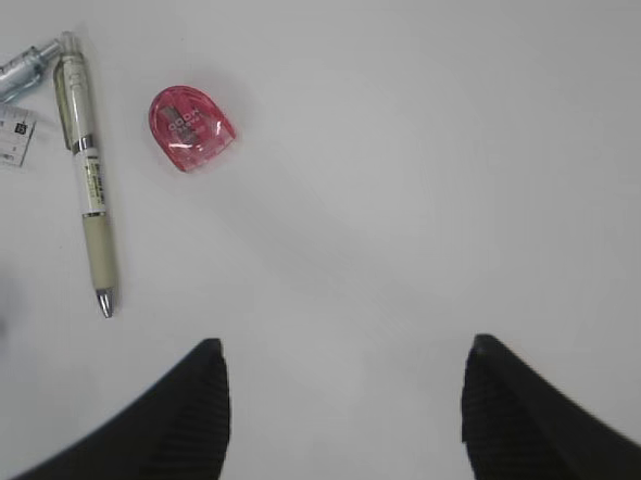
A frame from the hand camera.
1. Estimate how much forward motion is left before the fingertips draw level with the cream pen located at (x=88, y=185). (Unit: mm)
about 168 mm
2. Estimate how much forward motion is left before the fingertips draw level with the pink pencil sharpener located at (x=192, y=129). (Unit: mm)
about 184 mm
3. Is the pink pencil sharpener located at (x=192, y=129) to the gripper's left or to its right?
left
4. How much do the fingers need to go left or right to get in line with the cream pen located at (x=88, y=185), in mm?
left: 129 mm
